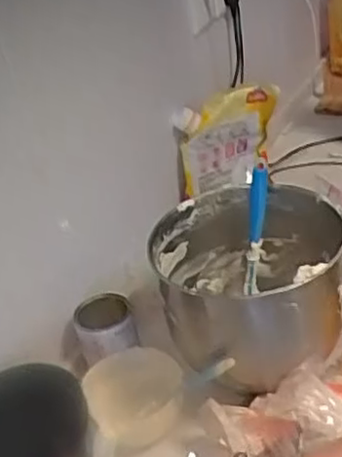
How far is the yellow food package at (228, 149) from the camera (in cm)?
112.7
